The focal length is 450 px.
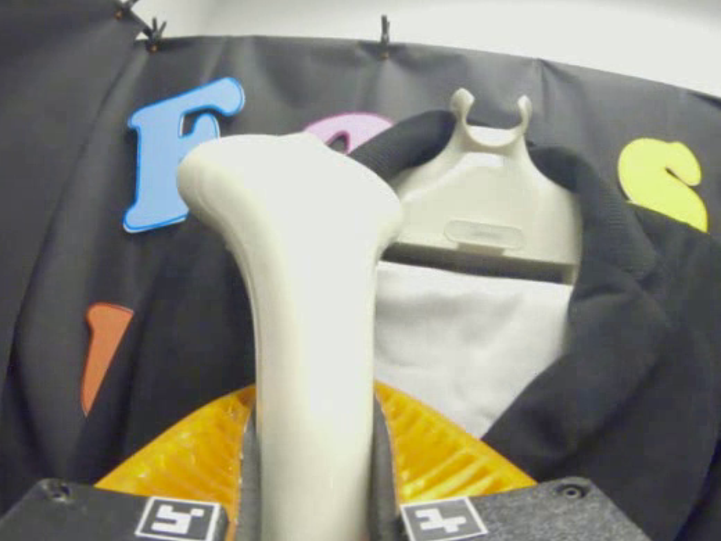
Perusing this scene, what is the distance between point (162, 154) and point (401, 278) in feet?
2.420

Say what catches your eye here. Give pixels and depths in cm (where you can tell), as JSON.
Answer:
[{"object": "dark jacket", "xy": [630, 325], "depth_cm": 20.1}, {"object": "white shirt", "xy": [463, 346], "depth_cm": 22.0}, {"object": "garment steamer", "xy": [305, 366], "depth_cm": 11.3}, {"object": "pale hanger", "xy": [490, 207]}]

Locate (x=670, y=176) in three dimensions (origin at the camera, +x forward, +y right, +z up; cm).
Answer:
(65.8, 57.8, 16.7)

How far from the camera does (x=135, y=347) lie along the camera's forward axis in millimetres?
266

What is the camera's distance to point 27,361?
0.616 meters

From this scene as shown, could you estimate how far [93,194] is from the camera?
74.5 centimetres

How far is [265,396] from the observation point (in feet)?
0.371

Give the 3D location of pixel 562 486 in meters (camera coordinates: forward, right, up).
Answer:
(0.072, 0.041, -0.051)

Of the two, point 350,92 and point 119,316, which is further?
point 350,92

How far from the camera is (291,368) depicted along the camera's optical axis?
0.371 feet

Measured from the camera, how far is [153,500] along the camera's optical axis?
6.7cm

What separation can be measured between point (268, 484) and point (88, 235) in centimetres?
80.5

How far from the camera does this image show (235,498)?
8.0 centimetres

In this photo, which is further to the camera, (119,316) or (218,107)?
(218,107)

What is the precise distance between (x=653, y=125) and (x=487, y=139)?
699mm

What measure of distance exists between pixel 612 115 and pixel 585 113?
0.058 m

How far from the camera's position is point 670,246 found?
24.2 centimetres

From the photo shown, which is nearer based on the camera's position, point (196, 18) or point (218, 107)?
point (218, 107)
